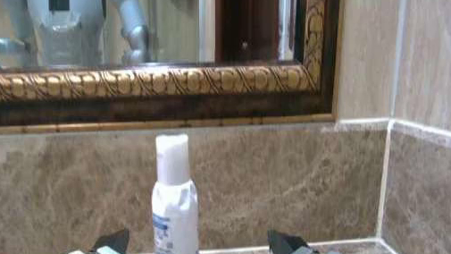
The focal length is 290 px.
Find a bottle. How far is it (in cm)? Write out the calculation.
Location: (174, 207)
Endpoints: (151, 202), (197, 201)
Size in the image = sqrt((197 - 151)^2 + (202 - 201)^2) = 46 px
Physical size: about 3.7 cm
Distance from the camera = focal length * physical size / size in the image = 290 * 3.7 / 46 = 23.3 cm
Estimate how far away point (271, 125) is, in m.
0.364
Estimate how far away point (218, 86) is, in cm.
33.8
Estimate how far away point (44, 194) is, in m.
0.354
